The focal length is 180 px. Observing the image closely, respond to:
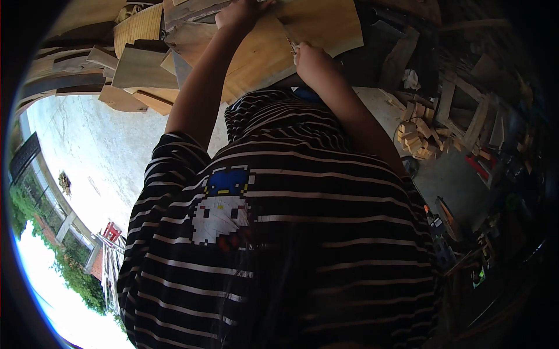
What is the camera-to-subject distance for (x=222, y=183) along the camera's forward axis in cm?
13.2

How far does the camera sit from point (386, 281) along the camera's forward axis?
0.369 feet

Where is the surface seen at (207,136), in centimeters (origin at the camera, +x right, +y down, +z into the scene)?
(-12.3, -6.4, 27.5)

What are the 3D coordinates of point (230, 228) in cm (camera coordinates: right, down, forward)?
(-3.4, 3.6, 11.4)

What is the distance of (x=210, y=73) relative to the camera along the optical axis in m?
0.235

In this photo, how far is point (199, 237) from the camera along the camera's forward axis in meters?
0.114

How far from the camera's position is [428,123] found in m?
1.059

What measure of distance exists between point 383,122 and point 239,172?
1497 millimetres

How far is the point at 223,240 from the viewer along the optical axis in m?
0.111

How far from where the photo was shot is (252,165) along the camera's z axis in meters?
0.137

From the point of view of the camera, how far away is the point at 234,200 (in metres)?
0.124

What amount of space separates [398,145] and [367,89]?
24.27 inches

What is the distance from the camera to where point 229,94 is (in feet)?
1.477

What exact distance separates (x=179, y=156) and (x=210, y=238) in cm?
13.3

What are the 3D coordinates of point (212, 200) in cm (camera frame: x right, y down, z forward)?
(-5.1, 1.9, 12.7)

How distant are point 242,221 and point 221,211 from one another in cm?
1.8

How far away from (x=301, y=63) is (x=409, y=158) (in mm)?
1700
